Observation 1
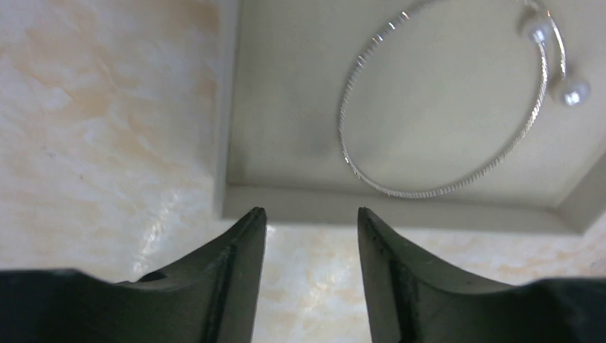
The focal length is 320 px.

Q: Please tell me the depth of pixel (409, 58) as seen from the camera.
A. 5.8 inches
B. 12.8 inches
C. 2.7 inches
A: A
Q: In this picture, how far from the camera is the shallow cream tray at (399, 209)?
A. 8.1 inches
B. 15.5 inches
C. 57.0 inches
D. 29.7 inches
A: A
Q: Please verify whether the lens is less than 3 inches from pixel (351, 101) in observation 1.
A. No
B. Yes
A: A
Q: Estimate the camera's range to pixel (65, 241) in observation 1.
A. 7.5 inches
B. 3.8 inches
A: A
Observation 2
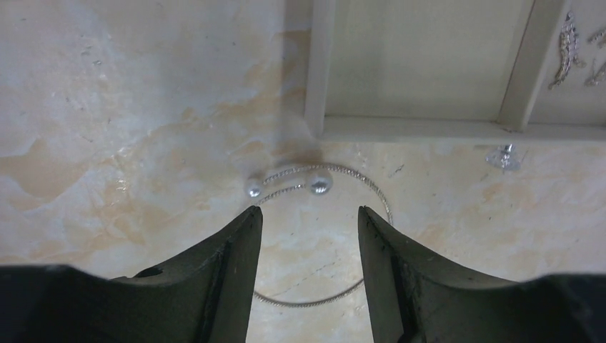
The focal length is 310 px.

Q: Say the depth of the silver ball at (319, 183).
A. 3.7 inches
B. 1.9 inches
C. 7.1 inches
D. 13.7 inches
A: C
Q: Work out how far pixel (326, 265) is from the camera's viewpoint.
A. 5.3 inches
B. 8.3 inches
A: B
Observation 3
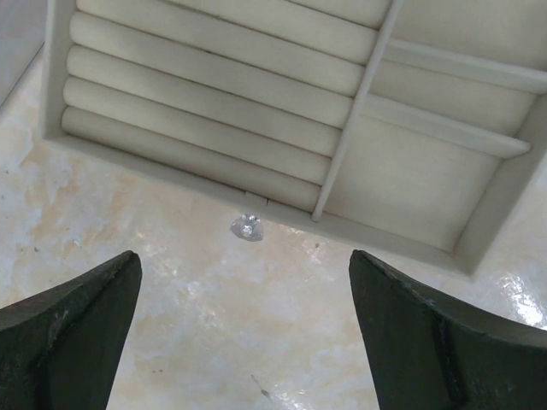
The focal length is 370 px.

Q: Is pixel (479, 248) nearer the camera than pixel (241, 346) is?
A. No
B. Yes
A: B
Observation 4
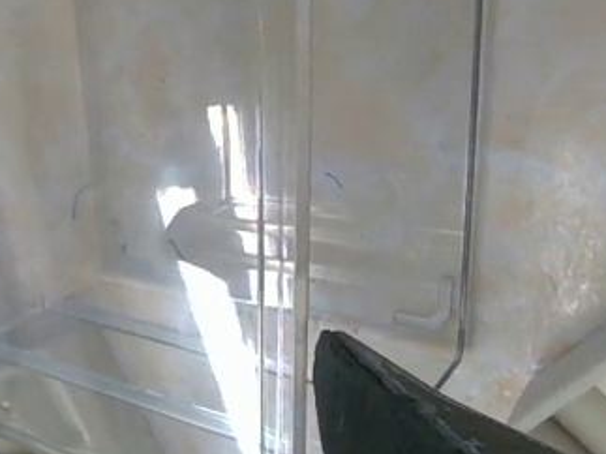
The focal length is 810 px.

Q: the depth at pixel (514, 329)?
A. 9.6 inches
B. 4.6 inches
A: A
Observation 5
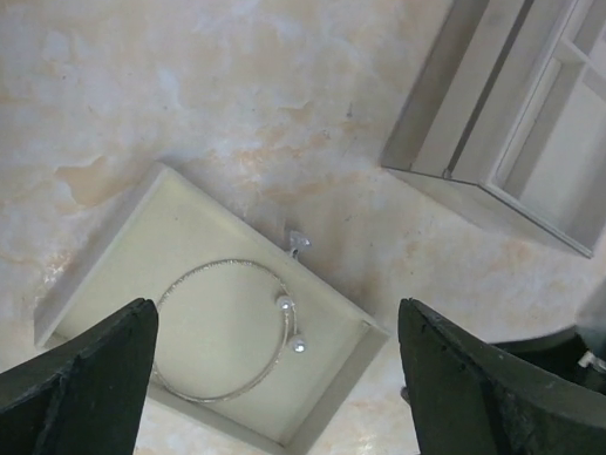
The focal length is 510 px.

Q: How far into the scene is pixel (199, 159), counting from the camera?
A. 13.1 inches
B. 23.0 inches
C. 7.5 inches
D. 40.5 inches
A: A
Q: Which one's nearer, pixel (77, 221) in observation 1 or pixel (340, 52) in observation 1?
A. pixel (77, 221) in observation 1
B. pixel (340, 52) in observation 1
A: B
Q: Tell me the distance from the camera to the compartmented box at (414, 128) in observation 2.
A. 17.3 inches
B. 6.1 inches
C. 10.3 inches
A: B
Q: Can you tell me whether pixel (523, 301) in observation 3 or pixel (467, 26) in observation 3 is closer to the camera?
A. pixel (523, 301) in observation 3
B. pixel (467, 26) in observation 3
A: B
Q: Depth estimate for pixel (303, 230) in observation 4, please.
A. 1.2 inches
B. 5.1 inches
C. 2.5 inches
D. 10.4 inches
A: D
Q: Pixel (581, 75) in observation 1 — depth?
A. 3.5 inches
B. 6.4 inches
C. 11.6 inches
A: B
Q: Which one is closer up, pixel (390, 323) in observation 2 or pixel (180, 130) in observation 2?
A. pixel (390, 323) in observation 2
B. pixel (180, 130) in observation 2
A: A
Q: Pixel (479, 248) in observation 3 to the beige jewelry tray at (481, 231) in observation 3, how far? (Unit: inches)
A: 0.4 inches
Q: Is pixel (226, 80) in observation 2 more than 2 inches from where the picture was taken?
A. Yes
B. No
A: A
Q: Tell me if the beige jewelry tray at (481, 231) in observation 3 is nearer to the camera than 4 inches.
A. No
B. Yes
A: A
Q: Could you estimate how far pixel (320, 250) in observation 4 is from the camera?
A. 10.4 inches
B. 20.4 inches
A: A
